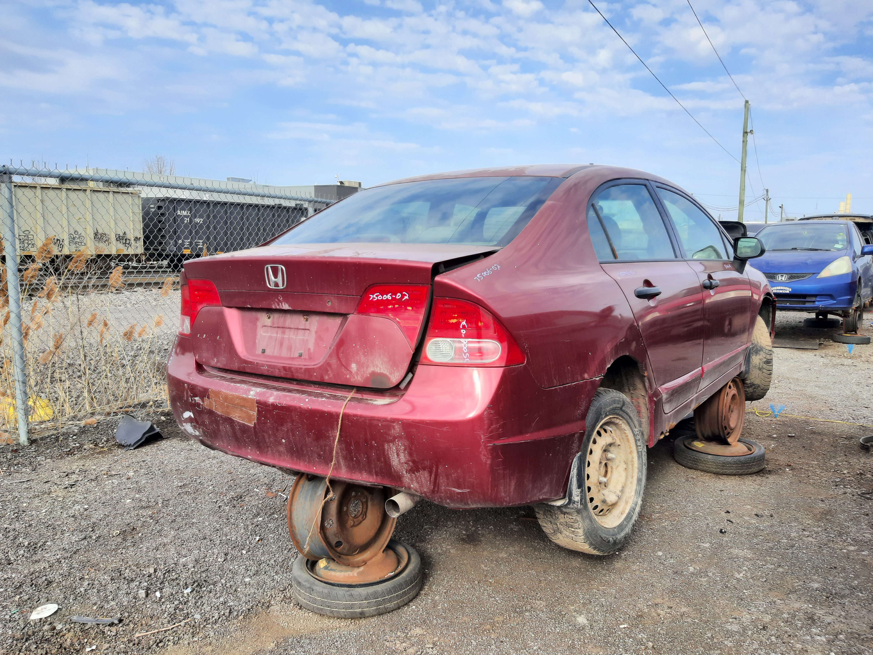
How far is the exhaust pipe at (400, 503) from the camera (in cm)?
205.0
